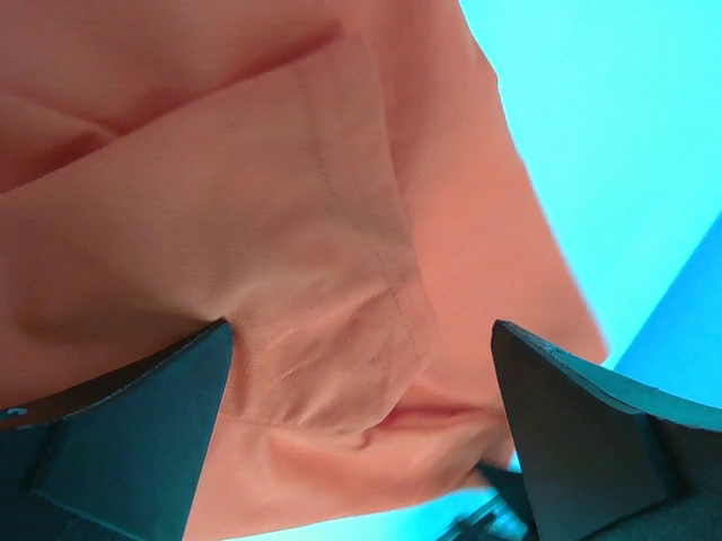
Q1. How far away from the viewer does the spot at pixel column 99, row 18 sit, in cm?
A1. Its depth is about 9.3 centimeters.

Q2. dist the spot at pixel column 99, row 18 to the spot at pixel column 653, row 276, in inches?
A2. roughly 23.3 inches

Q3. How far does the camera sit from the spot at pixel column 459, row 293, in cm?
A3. Somewhere near 22.9 centimeters.

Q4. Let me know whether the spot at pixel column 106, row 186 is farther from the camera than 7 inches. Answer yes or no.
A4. No

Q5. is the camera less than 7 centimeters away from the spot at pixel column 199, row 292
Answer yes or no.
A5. No

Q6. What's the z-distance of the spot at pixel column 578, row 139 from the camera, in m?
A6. It's about 0.237 meters away.

